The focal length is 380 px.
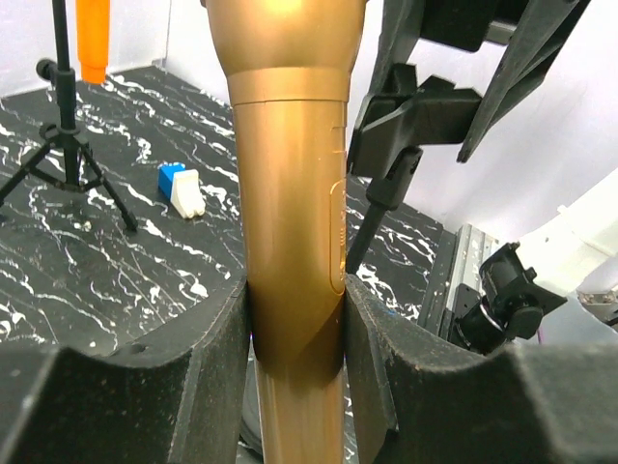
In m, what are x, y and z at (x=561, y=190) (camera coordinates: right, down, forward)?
(0.449, -0.077, 0.647)

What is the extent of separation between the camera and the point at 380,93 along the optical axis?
19.8 cm

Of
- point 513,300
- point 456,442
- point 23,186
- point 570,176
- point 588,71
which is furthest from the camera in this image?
point 570,176

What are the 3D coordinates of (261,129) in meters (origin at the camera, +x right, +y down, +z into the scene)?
(-0.011, -0.029, 0.104)

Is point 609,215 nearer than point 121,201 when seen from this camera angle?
Yes

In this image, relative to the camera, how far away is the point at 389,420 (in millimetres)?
67

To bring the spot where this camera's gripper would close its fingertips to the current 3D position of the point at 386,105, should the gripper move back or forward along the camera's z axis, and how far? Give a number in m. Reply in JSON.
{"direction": "forward", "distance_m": 0.046}

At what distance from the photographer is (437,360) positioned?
66 mm

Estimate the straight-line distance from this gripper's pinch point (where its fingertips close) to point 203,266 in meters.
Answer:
0.338

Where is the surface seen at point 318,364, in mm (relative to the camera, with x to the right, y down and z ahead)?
(5, 43, 125)

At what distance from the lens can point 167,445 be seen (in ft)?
0.197

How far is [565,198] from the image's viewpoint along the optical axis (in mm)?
651

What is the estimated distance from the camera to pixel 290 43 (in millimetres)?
94

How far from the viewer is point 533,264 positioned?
421 millimetres

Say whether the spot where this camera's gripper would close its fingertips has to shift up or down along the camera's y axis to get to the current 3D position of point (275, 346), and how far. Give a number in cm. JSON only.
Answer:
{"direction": "down", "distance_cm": 1.8}

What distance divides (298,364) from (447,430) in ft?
0.253

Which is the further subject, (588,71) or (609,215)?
(588,71)

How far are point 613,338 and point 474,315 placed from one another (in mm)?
353

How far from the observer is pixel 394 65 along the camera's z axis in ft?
0.659

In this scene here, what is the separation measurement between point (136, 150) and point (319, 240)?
0.557m

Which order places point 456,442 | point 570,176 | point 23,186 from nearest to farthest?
point 456,442 → point 23,186 → point 570,176

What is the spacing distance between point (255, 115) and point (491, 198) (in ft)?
2.308

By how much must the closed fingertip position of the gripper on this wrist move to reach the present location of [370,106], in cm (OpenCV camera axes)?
(3.8, -8.5, 4.7)

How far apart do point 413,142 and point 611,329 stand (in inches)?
28.21

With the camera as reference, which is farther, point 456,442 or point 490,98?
point 490,98

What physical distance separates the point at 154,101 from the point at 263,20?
0.700 m

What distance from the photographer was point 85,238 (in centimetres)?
43.8
